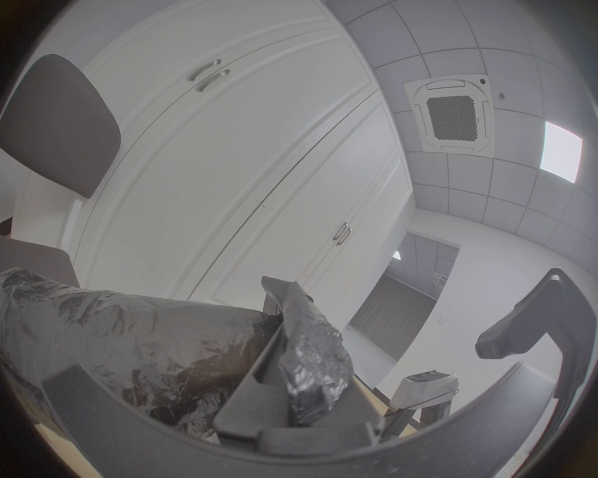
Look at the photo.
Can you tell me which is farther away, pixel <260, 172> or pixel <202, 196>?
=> pixel <260, 172>
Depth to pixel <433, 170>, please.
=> 1.67 m
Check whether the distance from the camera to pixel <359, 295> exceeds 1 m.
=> yep
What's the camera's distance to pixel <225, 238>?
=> 0.48 m
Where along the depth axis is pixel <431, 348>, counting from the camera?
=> 1.42 m
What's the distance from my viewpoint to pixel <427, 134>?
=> 1.35 m
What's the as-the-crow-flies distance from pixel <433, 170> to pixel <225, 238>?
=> 2.56 m
